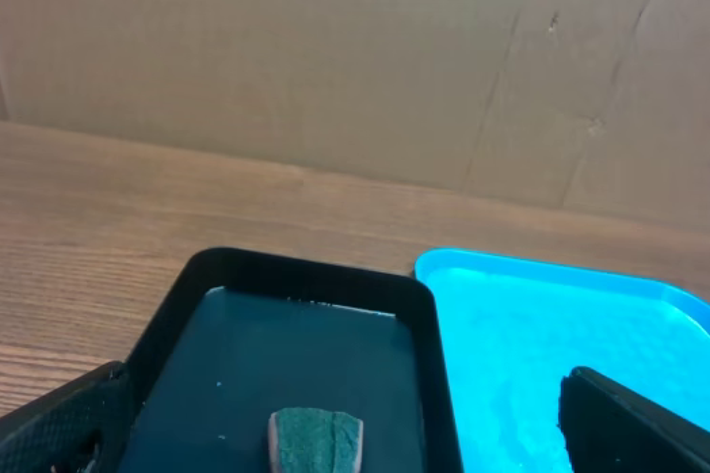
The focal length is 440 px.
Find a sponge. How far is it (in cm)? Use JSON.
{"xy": [315, 437], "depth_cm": 23.6}
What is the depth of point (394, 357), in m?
0.33
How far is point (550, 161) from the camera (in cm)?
60.6
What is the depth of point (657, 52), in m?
0.54
